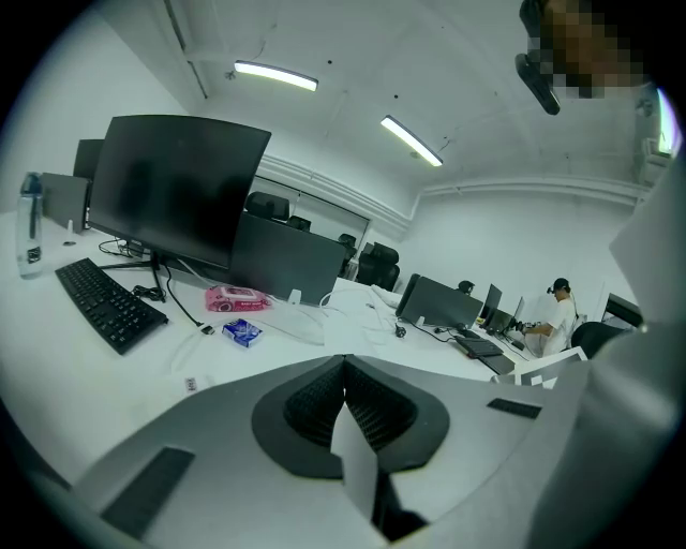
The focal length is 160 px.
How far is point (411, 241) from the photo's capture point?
359.5 cm

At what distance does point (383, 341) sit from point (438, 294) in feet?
1.526

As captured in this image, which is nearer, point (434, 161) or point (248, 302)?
point (248, 302)

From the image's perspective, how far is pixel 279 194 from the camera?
3138mm

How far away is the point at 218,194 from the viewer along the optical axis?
0.297 m

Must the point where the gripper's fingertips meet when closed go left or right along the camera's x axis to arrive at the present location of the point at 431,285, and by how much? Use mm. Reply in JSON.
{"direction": "right", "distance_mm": 437}

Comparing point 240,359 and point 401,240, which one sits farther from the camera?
point 401,240

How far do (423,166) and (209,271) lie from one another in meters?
3.979

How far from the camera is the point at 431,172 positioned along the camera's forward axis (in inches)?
113.11

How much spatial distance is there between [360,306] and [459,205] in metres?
3.271

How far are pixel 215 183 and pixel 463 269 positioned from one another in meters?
3.140

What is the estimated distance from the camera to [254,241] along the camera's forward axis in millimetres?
462

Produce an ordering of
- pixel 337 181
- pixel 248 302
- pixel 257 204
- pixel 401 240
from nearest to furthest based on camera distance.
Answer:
pixel 248 302 < pixel 257 204 < pixel 337 181 < pixel 401 240

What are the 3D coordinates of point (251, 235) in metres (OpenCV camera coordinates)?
(-0.278, -0.130, 0.453)

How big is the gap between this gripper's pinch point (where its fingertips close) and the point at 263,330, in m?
0.333

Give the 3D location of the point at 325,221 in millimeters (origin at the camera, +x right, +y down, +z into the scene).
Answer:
(-373, -1296, 3610)

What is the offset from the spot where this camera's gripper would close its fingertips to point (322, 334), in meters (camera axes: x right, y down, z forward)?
(-0.064, 0.111, 0.341)

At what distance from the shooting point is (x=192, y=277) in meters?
0.425

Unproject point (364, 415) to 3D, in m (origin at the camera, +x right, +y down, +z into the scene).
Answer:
(0.013, 0.079, 0.075)

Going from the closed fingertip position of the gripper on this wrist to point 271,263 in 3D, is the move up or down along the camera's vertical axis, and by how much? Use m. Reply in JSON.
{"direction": "up", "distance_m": 0.099}

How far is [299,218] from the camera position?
2.049 meters

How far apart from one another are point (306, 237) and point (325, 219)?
3334 millimetres

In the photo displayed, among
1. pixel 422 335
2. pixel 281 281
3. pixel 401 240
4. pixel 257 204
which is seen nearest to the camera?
pixel 281 281

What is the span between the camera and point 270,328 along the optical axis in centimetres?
38.5

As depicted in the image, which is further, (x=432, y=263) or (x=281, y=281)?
(x=432, y=263)

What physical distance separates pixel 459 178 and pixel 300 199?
11.145 ft

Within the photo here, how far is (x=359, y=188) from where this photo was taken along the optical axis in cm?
307.0
